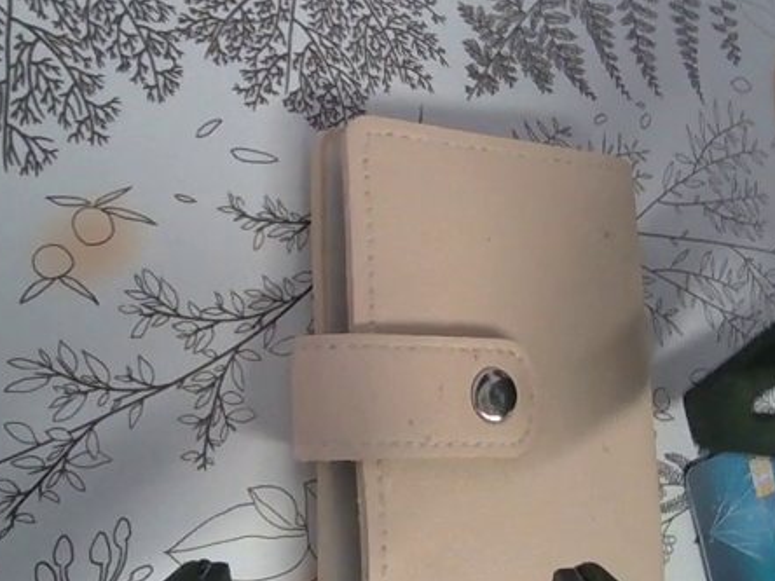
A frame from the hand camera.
Question: On a crowded shelf, which would be easier to squeeze into a gap, the strap at [397, 395] or the card holder at [473, 424]?
Answer: the strap

Question: At the same distance, could all of the card holder at [473, 424] be captured in a frame sized to just contain the strap at [397, 395]?
Answer: no

